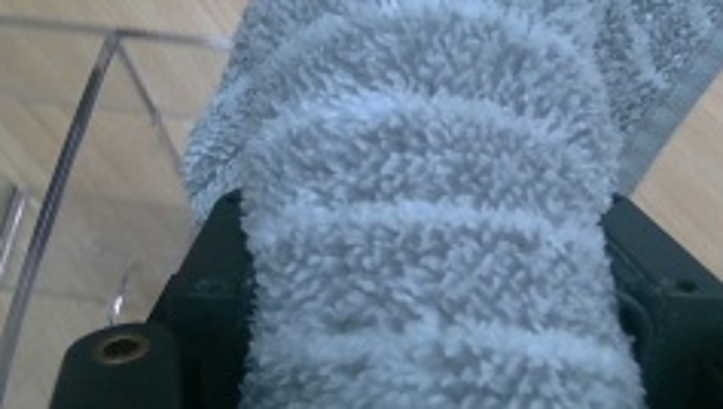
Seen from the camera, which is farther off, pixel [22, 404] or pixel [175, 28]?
pixel [175, 28]
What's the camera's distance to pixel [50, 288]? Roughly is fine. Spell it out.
ten inches
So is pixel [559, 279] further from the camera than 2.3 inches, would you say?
yes
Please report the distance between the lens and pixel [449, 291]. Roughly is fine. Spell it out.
three inches
